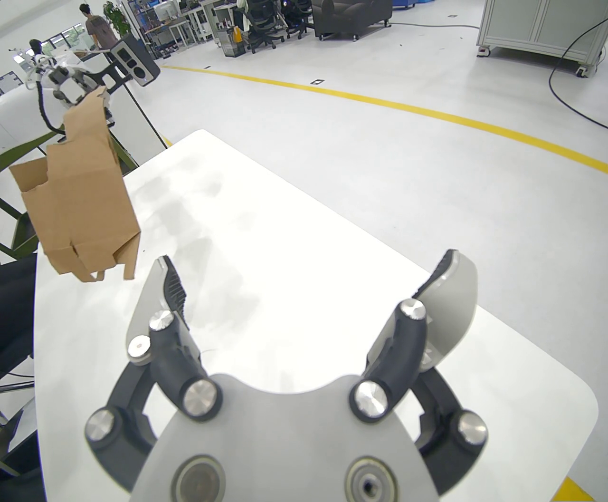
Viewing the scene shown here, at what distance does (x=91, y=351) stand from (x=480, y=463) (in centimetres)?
55.1

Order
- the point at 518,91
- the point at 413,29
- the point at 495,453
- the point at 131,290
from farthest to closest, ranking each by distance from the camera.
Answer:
the point at 413,29
the point at 518,91
the point at 131,290
the point at 495,453

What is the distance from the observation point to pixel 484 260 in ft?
3.002

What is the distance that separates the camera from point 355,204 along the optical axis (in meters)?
1.240

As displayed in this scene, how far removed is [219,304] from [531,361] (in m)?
0.401

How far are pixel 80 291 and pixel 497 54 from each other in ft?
11.452

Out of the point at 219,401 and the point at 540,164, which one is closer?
the point at 219,401

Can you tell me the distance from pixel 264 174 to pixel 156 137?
1.249m

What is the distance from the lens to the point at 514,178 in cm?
113.6

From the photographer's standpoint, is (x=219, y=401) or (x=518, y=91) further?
(x=518, y=91)

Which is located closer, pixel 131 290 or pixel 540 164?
pixel 131 290

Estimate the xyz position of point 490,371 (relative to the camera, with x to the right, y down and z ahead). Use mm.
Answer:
(202, 147, 226)

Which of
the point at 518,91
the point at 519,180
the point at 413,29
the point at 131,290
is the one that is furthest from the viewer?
the point at 413,29

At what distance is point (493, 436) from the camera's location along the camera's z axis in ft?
0.637

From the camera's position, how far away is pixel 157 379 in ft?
0.202

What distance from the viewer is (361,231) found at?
37.1cm

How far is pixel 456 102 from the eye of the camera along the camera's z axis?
1.656 m

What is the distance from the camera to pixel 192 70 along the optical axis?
3.022 m

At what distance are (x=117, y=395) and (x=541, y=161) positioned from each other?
5.972ft

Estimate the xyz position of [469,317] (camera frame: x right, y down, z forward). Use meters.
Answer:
(0.056, 0.028, 0.074)

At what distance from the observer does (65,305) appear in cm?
41.8

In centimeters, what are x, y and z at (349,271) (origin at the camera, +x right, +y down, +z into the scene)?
(6.9, 5.3, 33.5)

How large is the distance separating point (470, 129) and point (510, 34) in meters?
1.245
